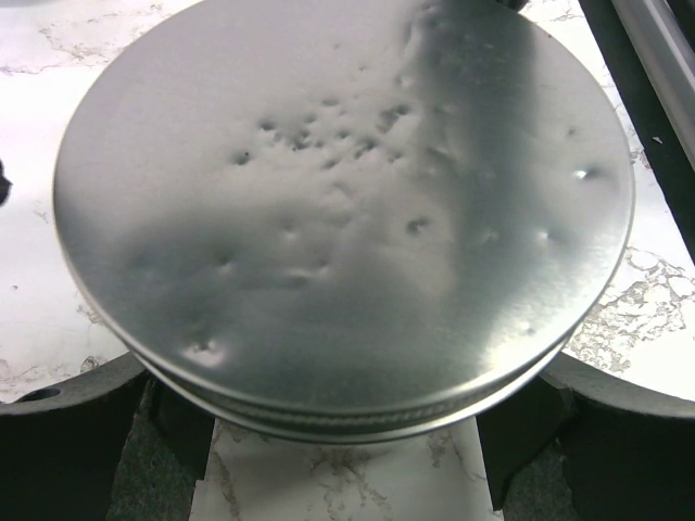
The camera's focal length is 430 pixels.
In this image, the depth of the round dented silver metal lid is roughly 6 cm.
